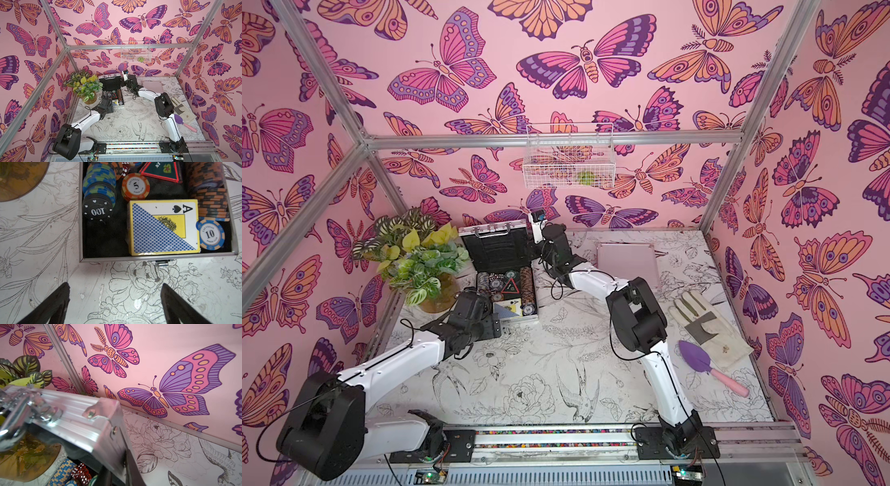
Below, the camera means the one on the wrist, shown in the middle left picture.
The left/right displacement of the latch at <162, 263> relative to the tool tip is 58 mm right.
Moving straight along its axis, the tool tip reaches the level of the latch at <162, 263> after 32 mm.
